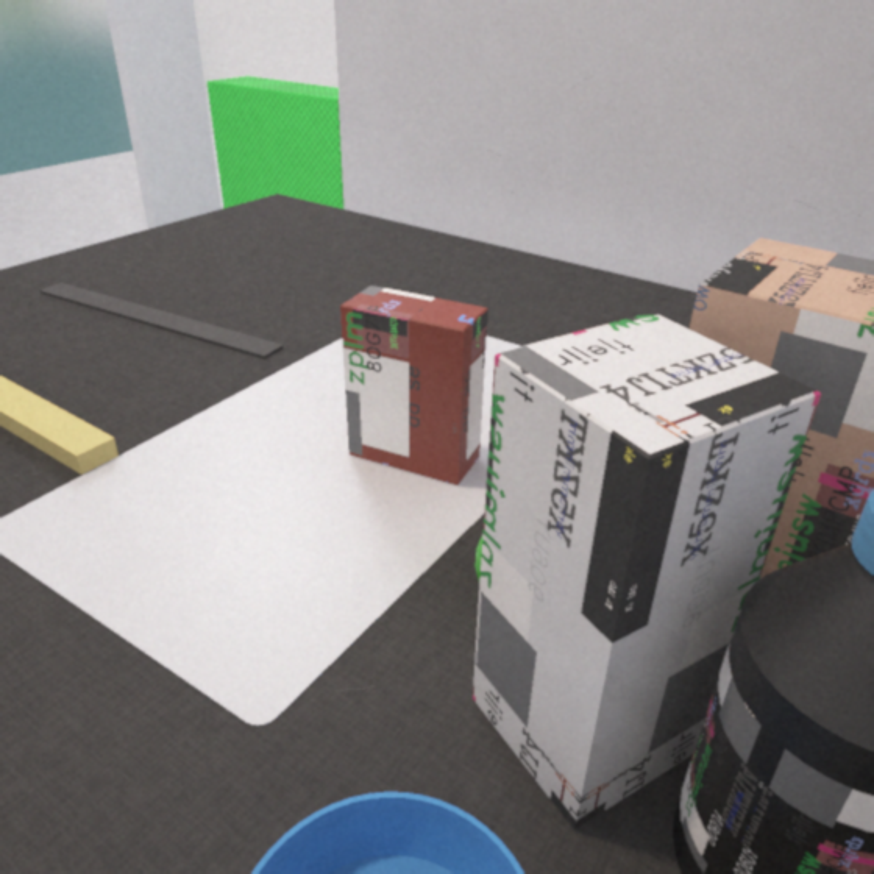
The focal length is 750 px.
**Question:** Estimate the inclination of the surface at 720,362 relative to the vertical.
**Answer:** approx. 90 degrees

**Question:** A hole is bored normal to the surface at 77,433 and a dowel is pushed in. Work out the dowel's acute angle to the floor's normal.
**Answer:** approx. 0 degrees

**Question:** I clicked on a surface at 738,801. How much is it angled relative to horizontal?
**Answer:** approx. 90 degrees

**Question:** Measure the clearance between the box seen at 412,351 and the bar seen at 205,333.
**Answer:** approx. 13.2 cm

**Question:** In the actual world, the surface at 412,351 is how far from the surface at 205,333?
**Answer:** approx. 26.0 cm

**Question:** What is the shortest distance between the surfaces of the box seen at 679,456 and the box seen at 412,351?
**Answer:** approx. 12.6 cm

